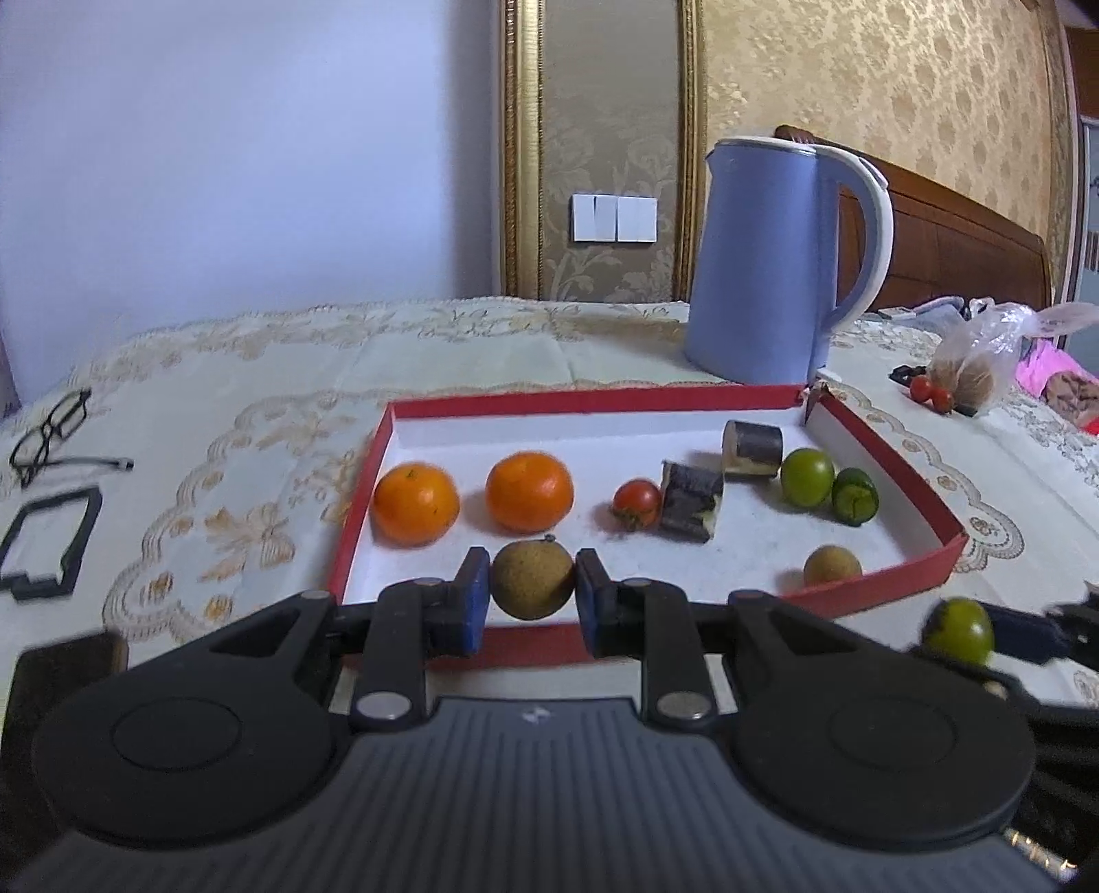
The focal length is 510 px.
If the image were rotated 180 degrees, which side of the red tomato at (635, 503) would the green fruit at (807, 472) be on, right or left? Left.
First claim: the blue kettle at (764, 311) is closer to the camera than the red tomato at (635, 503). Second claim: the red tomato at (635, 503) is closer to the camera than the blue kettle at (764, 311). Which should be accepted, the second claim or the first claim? The second claim.
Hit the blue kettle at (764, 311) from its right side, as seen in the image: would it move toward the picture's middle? Yes.
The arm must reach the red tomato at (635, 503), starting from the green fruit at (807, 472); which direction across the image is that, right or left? Left.
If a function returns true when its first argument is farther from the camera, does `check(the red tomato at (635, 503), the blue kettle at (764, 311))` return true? No.
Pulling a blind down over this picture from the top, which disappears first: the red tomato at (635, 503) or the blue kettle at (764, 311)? The blue kettle.
